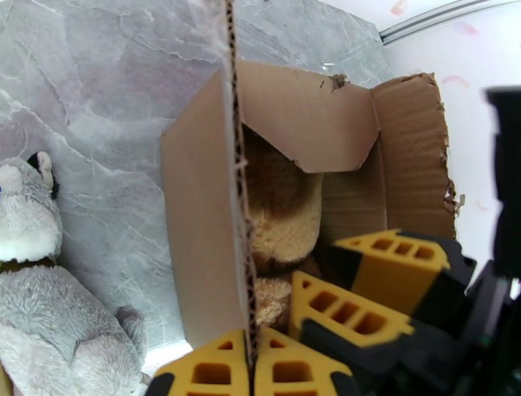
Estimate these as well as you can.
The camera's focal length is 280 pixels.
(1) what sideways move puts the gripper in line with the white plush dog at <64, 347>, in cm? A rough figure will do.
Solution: For the white plush dog at <64, 347>: 13cm to the left.
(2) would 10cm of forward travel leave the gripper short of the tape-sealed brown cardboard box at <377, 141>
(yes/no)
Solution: yes
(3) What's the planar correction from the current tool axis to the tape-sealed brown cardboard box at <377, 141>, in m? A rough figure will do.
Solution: Aligning the claw with the tape-sealed brown cardboard box at <377, 141> in the gripper frame takes 0.10m to the right and 0.04m up.
